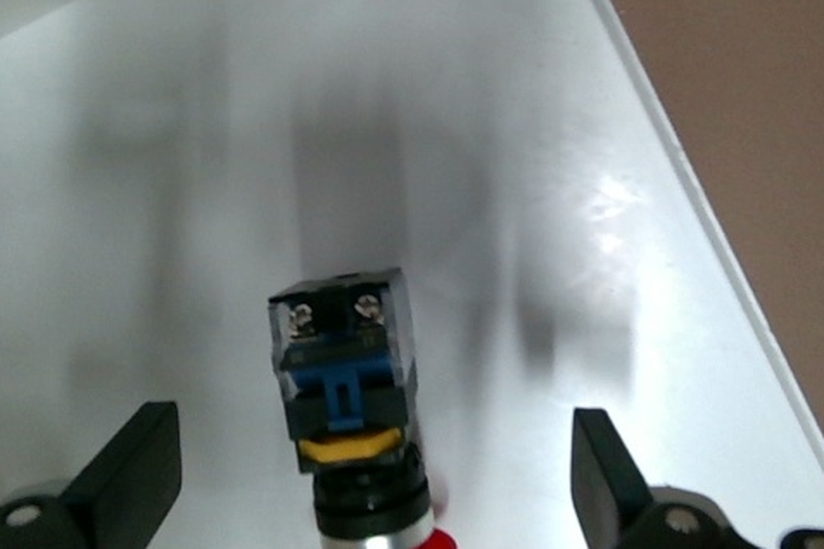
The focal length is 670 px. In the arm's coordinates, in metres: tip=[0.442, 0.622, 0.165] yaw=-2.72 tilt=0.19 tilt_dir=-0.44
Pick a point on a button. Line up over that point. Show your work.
Button: pixel (370, 446)
Going straight down, the gripper lands at: (381, 423)
Gap right in the picture ≈ 0.000 m
Gap up in the picture ≈ -0.001 m
Picture right, in the arm's axes = (cos(yaw), sin(yaw)) = (cos(-2.72), sin(-2.72)) = (-0.912, -0.409)
Picture up, in the arm's axes = (-sin(yaw), cos(yaw)) = (0.409, -0.912)
Move = gap right × picture right + gap up × picture up = 0.000 × (-0.912, -0.409) + (-0.001) × (0.409, -0.912) = (0.000, 0.001) m
New position = tip + move = (0.442, 0.622) + (0.000, 0.001) = (0.442, 0.623) m
Distance to move = √(0.000² + 0.001²) = 0.001 m
Lined up before moving (within 0.02 m)? 0.001 < 0.02, so yes
